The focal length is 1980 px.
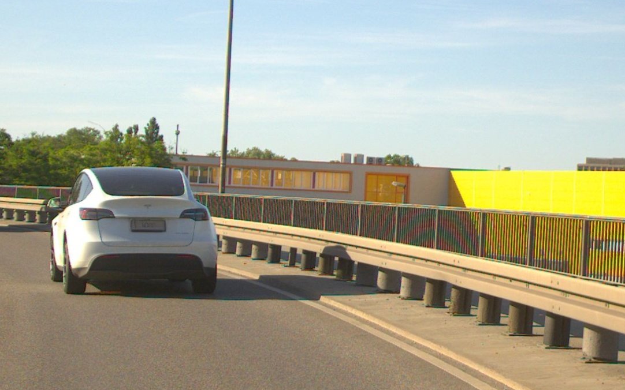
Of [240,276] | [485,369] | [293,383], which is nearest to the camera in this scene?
[293,383]

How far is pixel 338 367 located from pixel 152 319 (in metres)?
4.96

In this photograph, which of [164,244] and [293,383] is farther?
[164,244]

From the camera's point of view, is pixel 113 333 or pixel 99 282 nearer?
pixel 113 333

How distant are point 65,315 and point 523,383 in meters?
7.90

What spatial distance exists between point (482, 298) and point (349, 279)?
20.6ft

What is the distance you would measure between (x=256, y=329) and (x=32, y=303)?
163 inches

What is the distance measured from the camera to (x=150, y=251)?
2379 cm

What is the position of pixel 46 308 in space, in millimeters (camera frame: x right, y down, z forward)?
(-2921, 1244, 21776)

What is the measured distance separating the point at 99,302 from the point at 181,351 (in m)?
6.36

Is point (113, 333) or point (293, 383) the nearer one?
point (293, 383)

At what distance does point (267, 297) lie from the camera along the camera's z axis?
79.3 feet

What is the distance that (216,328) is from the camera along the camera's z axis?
768 inches

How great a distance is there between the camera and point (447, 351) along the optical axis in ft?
56.0

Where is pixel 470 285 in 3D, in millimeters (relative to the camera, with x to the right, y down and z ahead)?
(1638, 933, 20488)

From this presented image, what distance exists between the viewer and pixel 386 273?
84.2 feet

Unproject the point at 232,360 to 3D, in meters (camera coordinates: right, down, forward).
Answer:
(-0.66, 1.35, 16.21)

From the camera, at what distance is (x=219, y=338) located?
1816cm

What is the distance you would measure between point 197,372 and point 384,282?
35.2 feet

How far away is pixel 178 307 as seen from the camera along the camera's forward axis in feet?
72.7

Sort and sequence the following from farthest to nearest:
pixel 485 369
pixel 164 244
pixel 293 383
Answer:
pixel 164 244, pixel 485 369, pixel 293 383

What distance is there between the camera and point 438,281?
23091 mm

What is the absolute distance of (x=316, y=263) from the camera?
30.5 m
